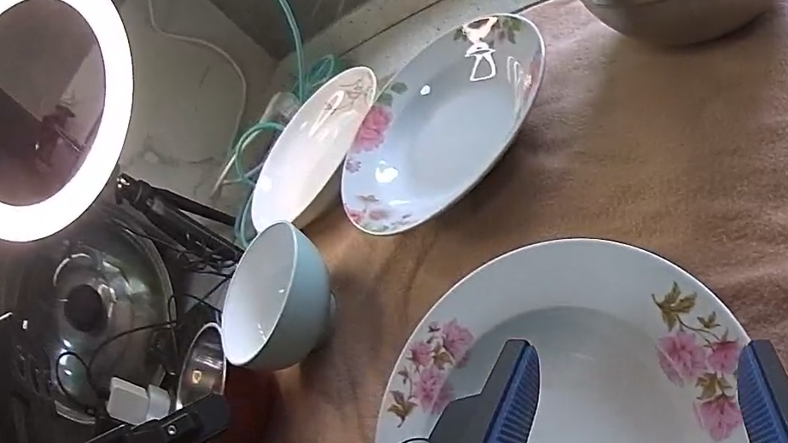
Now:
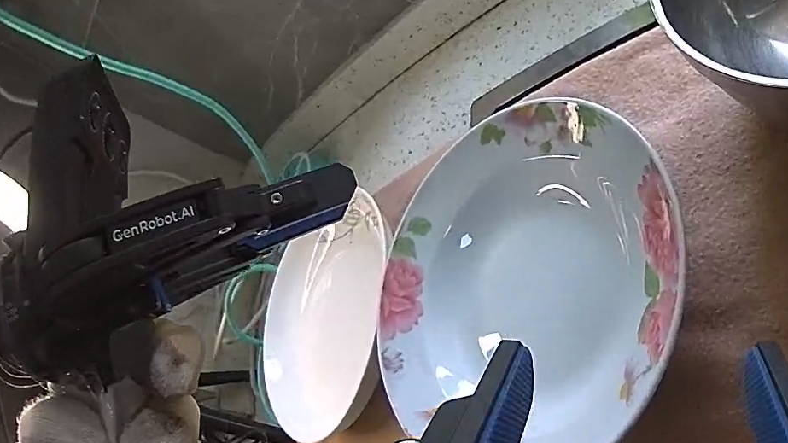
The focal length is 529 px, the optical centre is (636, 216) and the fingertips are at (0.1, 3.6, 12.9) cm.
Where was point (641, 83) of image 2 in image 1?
[564, 19]
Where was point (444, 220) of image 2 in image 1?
[416, 86]
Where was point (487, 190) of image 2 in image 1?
[448, 71]
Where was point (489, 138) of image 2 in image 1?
[458, 37]
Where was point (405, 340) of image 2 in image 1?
[365, 155]
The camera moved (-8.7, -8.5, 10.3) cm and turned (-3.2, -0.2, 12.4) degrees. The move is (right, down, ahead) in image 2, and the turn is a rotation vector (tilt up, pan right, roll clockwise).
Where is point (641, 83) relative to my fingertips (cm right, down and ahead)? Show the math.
Match in image 1: (564, 19)
Lens distortion: too large to triangulate
Estimated depth ≈ 26.0 cm
Right of the camera ≈ 0.2 cm
Down from the camera ≈ -6.7 cm
Offset = (right, down, depth) − fingertips = (0.2, -6.7, 26.0) − (0.1, 3.6, 12.9) = (0.1, -10.3, 13.1) cm
Between the fingers? no
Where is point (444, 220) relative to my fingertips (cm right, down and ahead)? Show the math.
Match in image 1: (416, 86)
Lens distortion: too large to triangulate
Estimated depth ≈ 26.9 cm
Right of the camera ≈ -10.3 cm
Down from the camera ≈ 0.2 cm
Offset = (right, down, depth) − fingertips = (-10.3, 0.2, 26.9) − (0.1, 3.6, 12.9) = (-10.4, -3.4, 14.0) cm
Between the fingers? no
